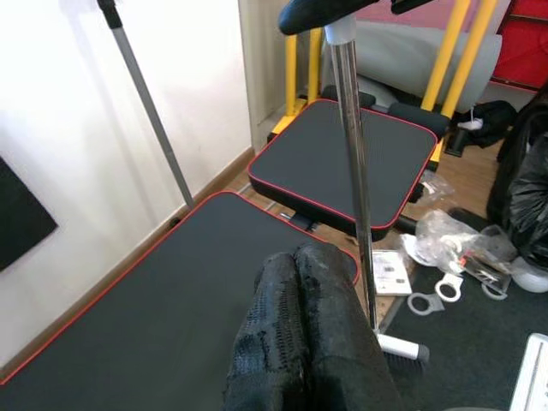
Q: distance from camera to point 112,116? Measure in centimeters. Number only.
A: 80.8
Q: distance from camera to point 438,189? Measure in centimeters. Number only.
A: 119.3
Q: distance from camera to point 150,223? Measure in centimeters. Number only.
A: 108.4
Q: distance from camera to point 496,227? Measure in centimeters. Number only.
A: 101.4
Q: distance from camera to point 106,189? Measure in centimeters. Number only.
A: 88.4
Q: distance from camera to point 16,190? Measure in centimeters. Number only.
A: 66.5
